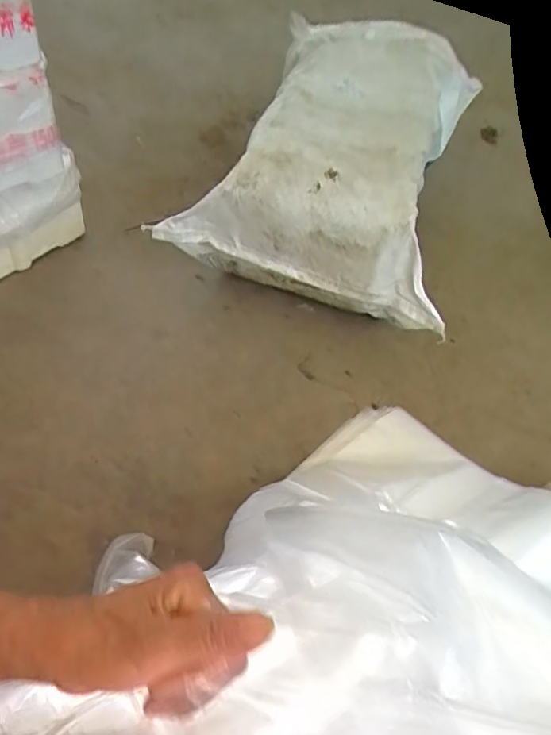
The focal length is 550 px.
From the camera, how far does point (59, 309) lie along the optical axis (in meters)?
0.999

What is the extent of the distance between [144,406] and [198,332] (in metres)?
0.184

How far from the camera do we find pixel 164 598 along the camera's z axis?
269 mm

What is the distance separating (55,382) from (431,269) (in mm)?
789

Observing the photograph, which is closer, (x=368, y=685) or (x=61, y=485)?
(x=368, y=685)

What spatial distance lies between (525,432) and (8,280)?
3.151 ft

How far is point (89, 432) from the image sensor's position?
2.779 ft

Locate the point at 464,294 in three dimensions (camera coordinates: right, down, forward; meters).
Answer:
(0.388, -0.149, 1.116)

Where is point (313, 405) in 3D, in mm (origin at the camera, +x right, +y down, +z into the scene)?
(62, 62, 890)

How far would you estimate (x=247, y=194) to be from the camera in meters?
0.891

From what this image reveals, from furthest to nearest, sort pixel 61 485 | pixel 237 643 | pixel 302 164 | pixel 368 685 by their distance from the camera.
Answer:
pixel 302 164, pixel 61 485, pixel 368 685, pixel 237 643

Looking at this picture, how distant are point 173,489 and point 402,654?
46.9cm

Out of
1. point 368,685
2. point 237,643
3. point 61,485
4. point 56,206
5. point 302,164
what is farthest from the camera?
point 56,206

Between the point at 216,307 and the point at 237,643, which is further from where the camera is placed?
the point at 216,307

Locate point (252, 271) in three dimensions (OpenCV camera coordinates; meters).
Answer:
(-0.042, -0.179, 1.010)

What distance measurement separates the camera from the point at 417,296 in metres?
0.911

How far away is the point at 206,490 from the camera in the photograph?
770mm

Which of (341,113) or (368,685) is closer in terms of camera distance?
(368,685)

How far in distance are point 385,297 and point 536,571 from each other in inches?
19.67

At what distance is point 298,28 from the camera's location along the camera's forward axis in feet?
4.480

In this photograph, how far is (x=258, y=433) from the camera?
2.784 ft

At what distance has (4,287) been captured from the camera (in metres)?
1.010

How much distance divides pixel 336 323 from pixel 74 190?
545 mm
